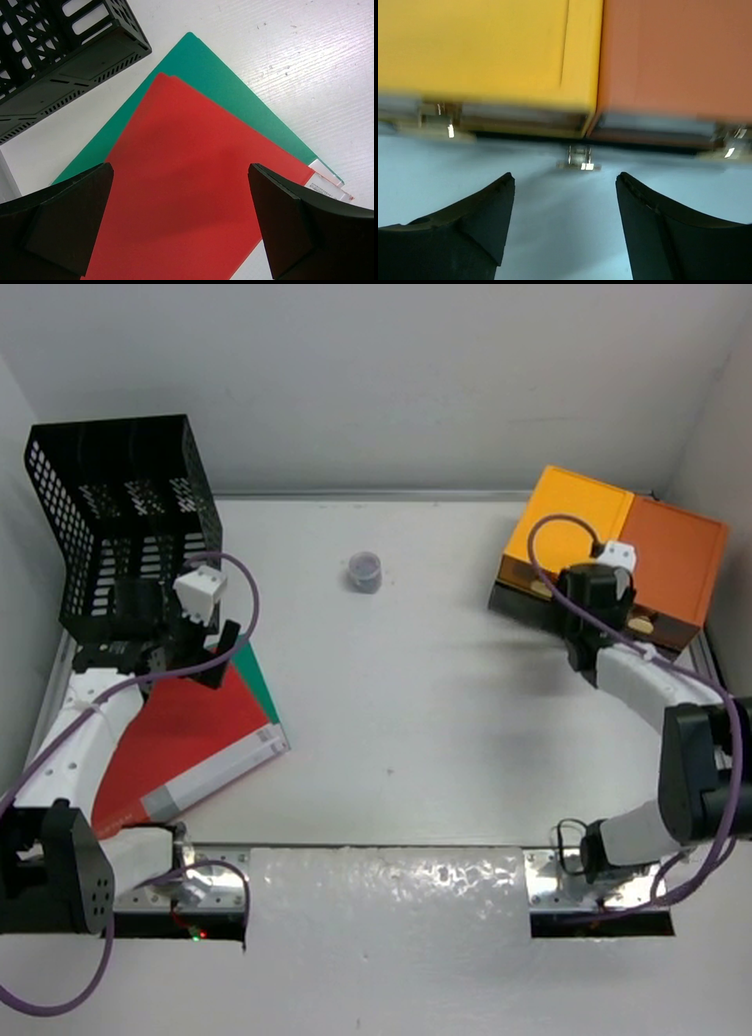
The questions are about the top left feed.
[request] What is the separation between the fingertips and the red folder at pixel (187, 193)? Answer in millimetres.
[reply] 122 millimetres.
